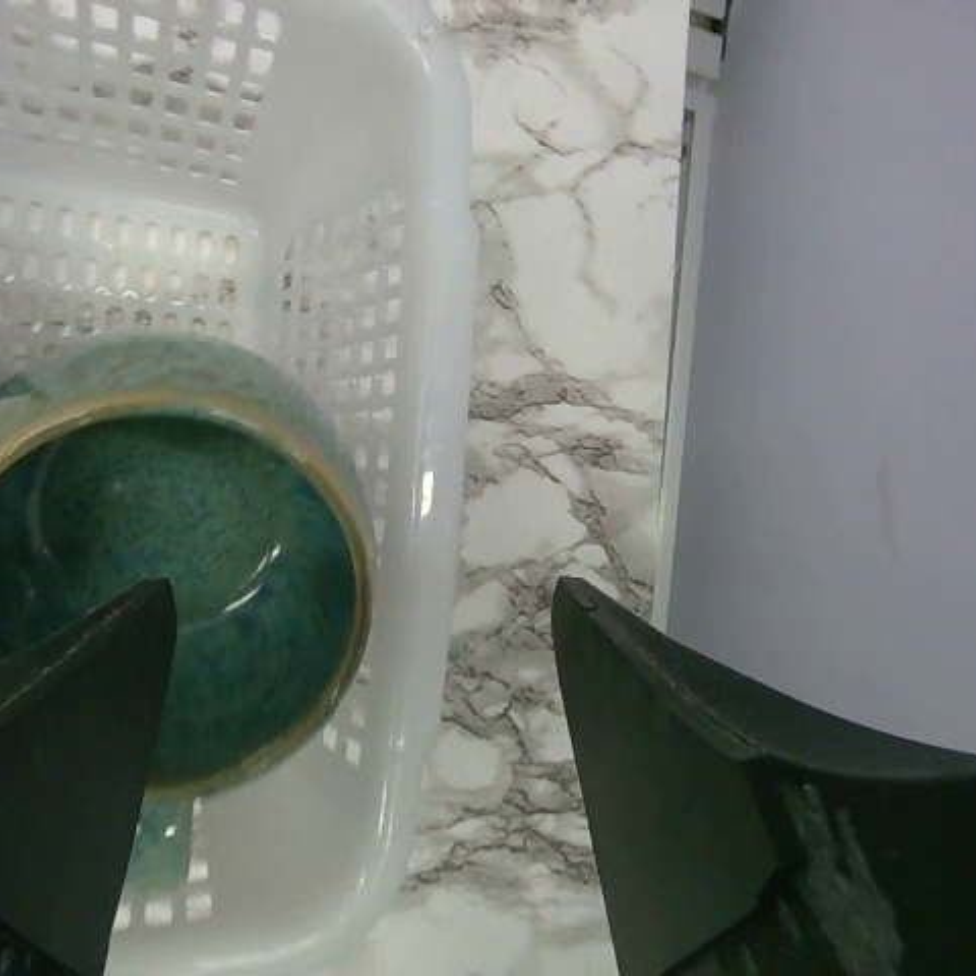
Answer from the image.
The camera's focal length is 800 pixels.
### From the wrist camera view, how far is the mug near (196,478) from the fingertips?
73 millimetres

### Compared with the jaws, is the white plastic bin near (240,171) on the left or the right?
left

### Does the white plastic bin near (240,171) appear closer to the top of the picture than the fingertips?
yes

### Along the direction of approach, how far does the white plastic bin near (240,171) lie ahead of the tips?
179 millimetres

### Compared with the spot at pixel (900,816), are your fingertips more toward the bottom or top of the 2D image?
top

